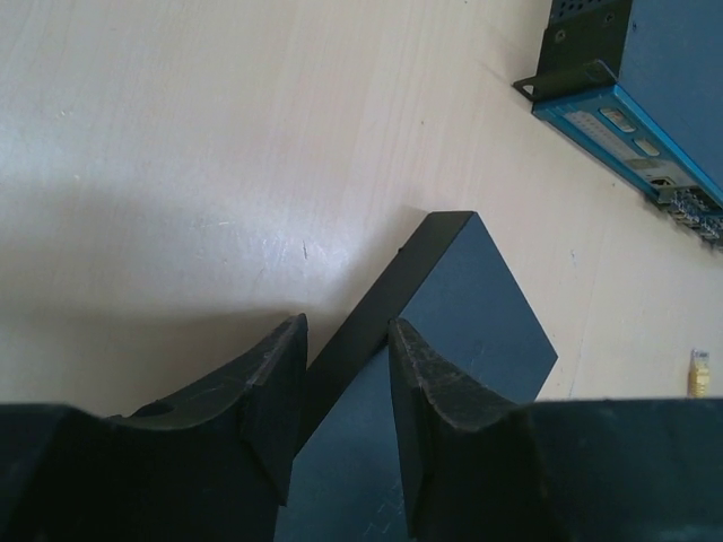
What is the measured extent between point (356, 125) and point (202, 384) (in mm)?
113

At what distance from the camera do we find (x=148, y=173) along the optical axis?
12.4 centimetres

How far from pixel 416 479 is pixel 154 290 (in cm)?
9.1

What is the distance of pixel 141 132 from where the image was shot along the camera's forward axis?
0.401ft

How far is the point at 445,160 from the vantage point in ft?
0.637

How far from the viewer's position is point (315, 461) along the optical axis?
0.138 meters

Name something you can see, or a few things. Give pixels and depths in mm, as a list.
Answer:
- small black switch (452, 328): 170 mm

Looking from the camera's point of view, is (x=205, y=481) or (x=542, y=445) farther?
(x=205, y=481)

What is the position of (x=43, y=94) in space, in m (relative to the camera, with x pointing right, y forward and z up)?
(-0.080, 0.108, 0.045)

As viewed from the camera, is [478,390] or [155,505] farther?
[478,390]

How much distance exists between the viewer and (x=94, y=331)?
119 millimetres

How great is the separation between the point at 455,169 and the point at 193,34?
0.385ft

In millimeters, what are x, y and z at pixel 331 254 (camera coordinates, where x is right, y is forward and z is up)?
(-12, 163, 8)

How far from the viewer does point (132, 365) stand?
0.126 meters

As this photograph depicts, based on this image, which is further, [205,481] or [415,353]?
[415,353]

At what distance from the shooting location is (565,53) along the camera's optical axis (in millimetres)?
215

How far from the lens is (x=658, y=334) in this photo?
35.7 cm

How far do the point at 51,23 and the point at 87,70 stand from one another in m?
0.012
